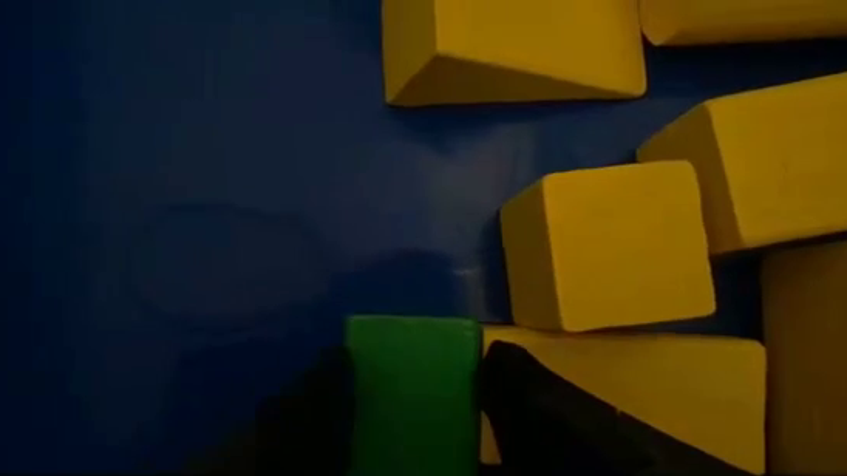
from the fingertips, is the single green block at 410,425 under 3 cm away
Yes.

